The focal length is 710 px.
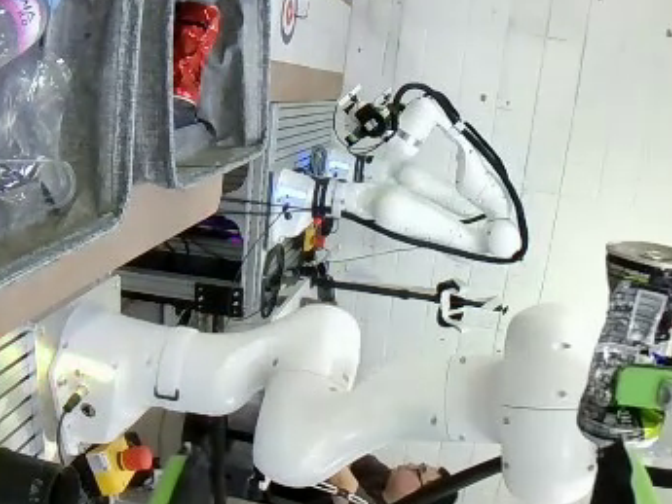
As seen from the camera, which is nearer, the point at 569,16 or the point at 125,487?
the point at 125,487

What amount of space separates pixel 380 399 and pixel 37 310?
414mm

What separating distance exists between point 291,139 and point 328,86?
0.561 m

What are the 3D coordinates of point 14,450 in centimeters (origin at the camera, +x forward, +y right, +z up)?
(81.9, -41.4, -25.0)

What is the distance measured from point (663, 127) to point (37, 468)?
346.8 cm

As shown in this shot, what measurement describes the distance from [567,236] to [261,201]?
2.191 m

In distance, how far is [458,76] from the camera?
3.528m

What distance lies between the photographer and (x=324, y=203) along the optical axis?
2249mm

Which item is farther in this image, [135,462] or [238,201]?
[238,201]

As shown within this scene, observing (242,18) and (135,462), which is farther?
(135,462)

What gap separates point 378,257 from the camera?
364.2 cm

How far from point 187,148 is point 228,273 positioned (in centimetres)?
133.6

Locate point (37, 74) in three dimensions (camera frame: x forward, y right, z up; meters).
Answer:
(0.469, -0.215, 0.129)

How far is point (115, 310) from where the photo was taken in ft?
3.446

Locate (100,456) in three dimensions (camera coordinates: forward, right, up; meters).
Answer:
(0.970, -0.348, -0.296)

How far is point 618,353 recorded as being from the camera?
36.1 centimetres

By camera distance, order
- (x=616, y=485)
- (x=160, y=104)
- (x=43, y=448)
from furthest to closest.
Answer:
(x=43, y=448)
(x=160, y=104)
(x=616, y=485)

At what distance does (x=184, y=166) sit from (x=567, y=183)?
3112 millimetres

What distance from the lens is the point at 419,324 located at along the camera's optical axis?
148.06 inches

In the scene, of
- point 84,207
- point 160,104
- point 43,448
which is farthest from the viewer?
point 43,448

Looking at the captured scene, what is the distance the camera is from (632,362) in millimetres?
357

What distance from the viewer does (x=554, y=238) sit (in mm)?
3642

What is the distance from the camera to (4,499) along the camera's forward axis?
29.63 inches
